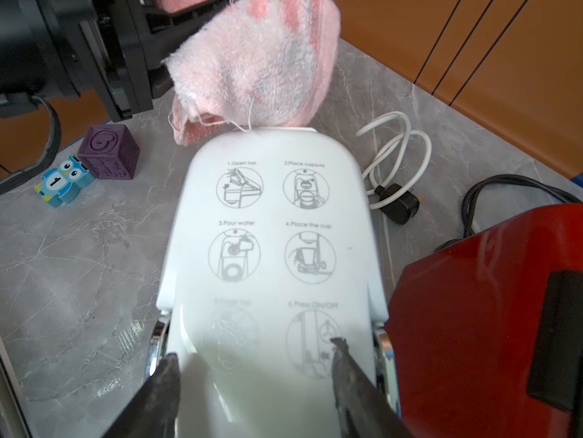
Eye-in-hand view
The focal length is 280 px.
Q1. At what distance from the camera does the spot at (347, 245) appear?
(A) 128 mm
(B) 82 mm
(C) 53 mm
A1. A

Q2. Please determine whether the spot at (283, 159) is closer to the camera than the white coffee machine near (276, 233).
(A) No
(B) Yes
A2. A

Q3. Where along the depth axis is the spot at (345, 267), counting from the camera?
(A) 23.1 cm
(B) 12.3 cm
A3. B

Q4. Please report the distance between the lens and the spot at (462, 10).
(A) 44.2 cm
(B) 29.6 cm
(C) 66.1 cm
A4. A

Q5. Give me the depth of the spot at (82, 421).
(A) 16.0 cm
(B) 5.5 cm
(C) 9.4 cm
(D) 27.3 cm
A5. D

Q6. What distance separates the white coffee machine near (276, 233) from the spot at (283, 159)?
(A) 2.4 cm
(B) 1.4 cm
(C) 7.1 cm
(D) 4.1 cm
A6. D

